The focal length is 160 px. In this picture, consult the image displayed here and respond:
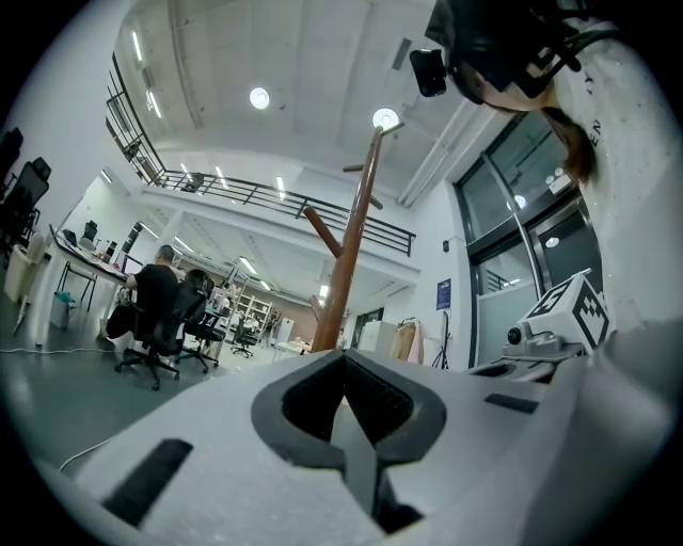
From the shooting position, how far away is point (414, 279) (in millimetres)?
3139

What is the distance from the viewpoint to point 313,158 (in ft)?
11.87

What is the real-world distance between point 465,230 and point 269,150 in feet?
16.30

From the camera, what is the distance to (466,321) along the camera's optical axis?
1809 millimetres

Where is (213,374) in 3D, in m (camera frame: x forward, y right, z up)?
(1.595, -1.710, -1.390)

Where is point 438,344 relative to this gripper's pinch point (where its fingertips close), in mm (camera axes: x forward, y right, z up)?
(1418, 1050, -759)

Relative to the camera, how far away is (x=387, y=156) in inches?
131.83

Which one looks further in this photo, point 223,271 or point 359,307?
point 359,307

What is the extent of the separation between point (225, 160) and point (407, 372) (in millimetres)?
5676

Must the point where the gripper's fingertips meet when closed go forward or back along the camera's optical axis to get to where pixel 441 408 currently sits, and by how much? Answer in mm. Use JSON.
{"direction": "back", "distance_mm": 70}

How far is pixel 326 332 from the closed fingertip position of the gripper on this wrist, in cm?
10.3

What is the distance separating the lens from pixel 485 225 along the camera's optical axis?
2215mm

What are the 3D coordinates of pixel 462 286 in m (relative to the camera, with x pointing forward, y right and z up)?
(1.998, 1.737, -0.216)

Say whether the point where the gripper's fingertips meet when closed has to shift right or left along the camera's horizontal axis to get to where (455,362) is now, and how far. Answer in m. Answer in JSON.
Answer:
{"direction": "right", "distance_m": 1.396}

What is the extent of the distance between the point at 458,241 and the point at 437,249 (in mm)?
461

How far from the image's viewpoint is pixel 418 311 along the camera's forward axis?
2716 mm

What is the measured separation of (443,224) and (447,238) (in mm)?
391

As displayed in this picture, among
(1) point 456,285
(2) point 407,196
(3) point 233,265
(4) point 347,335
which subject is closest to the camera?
(1) point 456,285

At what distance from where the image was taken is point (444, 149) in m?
2.58

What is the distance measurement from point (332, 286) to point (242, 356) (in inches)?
174.00

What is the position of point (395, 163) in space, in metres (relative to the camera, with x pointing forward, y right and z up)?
(3.449, 1.326, 2.674)

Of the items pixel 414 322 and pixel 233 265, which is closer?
pixel 414 322

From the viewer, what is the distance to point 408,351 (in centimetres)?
192.3

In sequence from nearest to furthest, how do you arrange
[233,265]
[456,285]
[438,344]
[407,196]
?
[438,344]
[456,285]
[233,265]
[407,196]

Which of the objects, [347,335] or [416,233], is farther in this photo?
[347,335]

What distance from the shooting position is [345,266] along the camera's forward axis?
24.4 cm

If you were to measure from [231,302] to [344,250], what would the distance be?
344.4 centimetres
